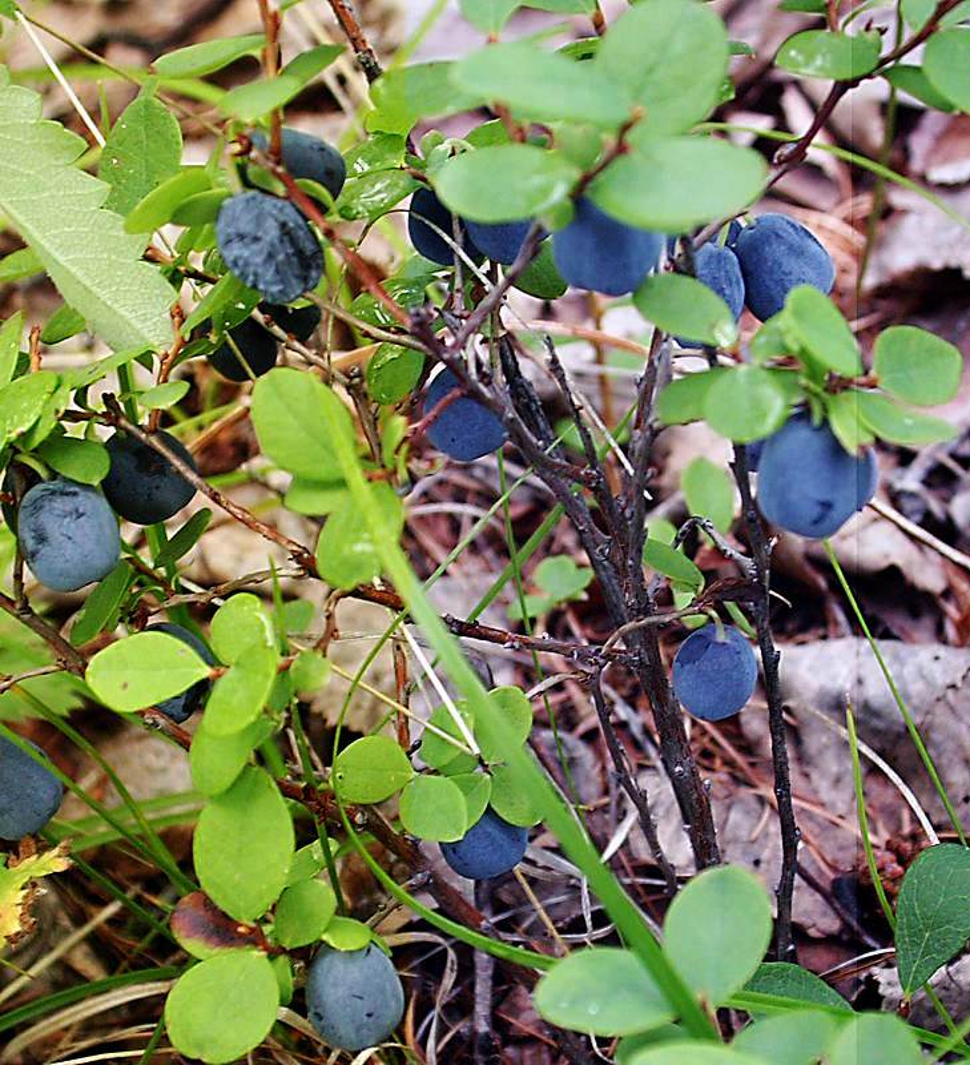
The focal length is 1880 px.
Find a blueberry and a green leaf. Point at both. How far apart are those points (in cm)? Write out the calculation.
Blueberry: at (812, 478), depth: about 15.7 cm
Green leaf: at (679, 183), depth: about 14.1 cm
Gap in the image plane: about 2.5 cm
Depth gap = 15.7 - 14.1 = 1.6 cm
Total distance = sqrt(gap in the image plane^2 + depth gap^2) = sqrt(2.5^2 + 1.6^2) = 3.0 cm
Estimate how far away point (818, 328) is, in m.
0.152
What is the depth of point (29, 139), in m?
0.203
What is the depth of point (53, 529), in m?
0.180
